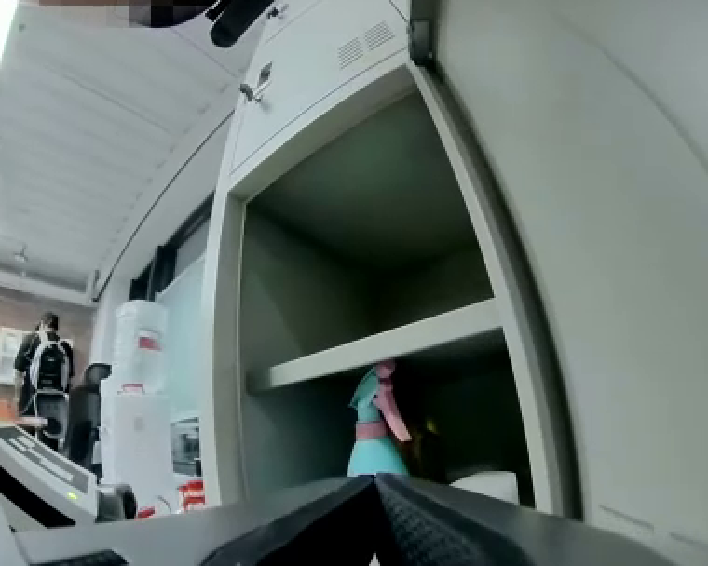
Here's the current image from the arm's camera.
1. Let me know the depth of the spot at pixel [550, 496]. Roughly is fine. Tell me briefly.
Roughly 0.08 metres.
2. Range to the spot at pixel [181, 261]? Roughly is fine. Tell me briefly.
2.68 metres.
3. How far is the spot at pixel [423, 121] from where the picture was taken? Roughly is fine. Answer in a sentence.
The spot at pixel [423, 121] sits about 0.30 metres away.
4. Tell me the distance between the camera and the spot at pixel [218, 250]. Roughly is fine. Tell me briefly.
Around 0.30 metres.
5. The spot at pixel [381, 155] vs the spot at pixel [187, 209]: is the first one nearer the camera? Return a boolean.
true
6. Find the depth of the spot at pixel [271, 265]. Roughly is fine. Tell me briefly.
Around 0.40 metres.
7. Tell me how far it is between the spot at pixel [271, 265] and the spot at pixel [423, 121]. Roughly is fine. Tell me briefly.
Around 0.27 metres.
